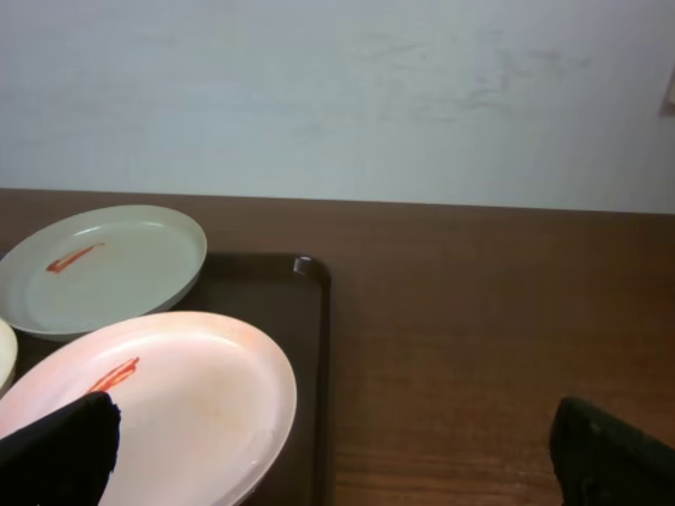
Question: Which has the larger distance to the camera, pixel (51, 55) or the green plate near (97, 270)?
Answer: Pixel (51, 55).

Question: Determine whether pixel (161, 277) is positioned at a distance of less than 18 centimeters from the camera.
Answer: No.

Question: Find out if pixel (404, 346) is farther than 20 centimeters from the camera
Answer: Yes.

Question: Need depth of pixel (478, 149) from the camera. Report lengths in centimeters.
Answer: Around 57.4 centimeters.

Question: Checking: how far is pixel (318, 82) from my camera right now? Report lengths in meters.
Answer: Around 0.546 meters.

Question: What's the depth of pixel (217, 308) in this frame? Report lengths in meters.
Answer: Around 0.403 meters.

